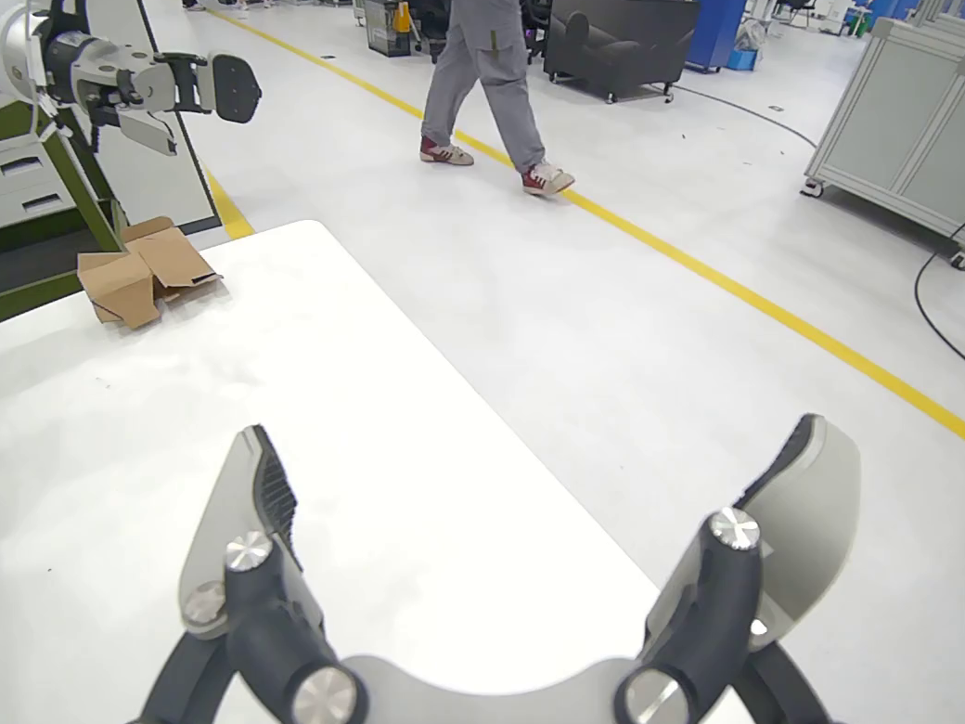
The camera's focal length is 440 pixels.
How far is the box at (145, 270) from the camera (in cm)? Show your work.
True size ≈ 14.4 cm
Edges: (92, 301), (191, 244)
Apparent size = √((191 - 92)² + (301 - 244)²) = 114 px
Depth = focal length × true size / apparent size = 440 × 14.4 / 114 = 55.6 cm
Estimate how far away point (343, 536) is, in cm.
39.9
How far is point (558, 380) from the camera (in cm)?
138.4
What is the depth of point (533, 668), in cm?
33.9
